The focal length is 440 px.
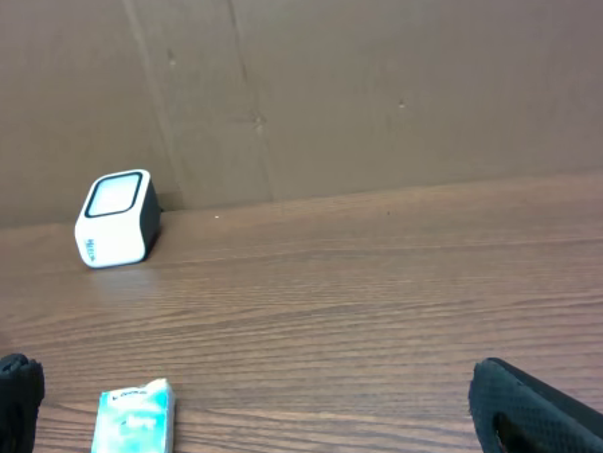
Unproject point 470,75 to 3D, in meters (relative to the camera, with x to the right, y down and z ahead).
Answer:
(0.200, -0.179, 0.531)

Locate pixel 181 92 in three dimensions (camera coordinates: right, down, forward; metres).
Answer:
(-0.168, -0.188, 0.594)

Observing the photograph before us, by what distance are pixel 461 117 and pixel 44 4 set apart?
575mm

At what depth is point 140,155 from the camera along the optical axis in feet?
2.146

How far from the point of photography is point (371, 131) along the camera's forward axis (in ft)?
1.910

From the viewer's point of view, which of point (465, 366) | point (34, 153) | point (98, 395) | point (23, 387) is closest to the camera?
point (23, 387)

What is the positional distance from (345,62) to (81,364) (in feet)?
1.469

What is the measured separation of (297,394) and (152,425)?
0.340 ft

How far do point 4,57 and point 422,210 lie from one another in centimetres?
63.9

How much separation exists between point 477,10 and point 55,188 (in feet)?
2.229

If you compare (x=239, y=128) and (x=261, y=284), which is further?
(x=239, y=128)

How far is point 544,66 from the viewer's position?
514 millimetres

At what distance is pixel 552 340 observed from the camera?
0.332 m

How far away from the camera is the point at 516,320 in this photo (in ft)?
1.171

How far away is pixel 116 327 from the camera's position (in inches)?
16.98

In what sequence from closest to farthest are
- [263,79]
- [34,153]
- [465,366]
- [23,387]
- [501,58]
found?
[23,387] → [465,366] → [501,58] → [263,79] → [34,153]

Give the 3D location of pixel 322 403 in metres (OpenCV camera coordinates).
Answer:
(0.014, 0.125, 0.312)

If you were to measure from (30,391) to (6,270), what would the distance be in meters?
0.628

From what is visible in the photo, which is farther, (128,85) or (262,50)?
(128,85)

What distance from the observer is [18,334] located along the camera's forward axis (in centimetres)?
44.7

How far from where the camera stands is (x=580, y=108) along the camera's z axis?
531mm

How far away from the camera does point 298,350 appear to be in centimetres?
36.3

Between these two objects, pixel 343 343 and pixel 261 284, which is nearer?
pixel 343 343
